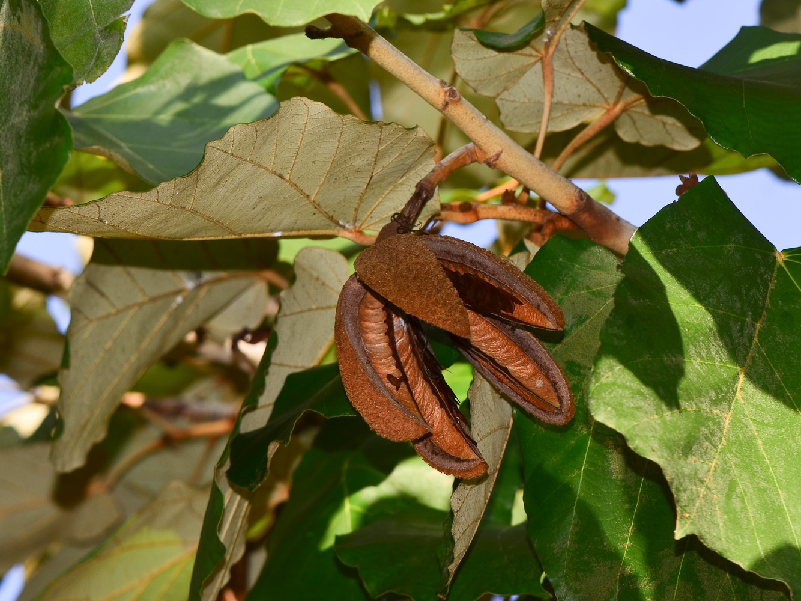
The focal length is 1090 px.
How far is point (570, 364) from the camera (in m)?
0.34
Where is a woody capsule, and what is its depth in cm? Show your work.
Position in the image: (472, 327)
Edges: (357, 269), (561, 423)
Apparent size = √((561 - 357)² + (423 - 269)²) = 256 px
True size ≈ 7.4 cm
Distance from the camera = focal length × true size / apparent size = 1090 × 7.4 / 256 = 31.5 cm
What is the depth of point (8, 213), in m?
0.29
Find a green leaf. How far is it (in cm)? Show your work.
Position in the image: (271, 184)
Edges: (33, 228), (431, 151)
Apparent size = √((431 - 33)² + (228 - 151)²) = 405 px
True size ≈ 13.0 cm
Distance from the camera = focal length × true size / apparent size = 1090 × 13.0 / 405 = 35.0 cm
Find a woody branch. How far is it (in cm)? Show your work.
Position in the image: (486, 134)
Edges: (328, 16), (628, 244)
Apparent size = √((628 - 328)² + (244 - 16)²) = 377 px
True size ≈ 12.2 cm
Distance from the camera = focal length × true size / apparent size = 1090 × 12.2 / 377 = 35.3 cm
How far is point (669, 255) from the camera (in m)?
0.32
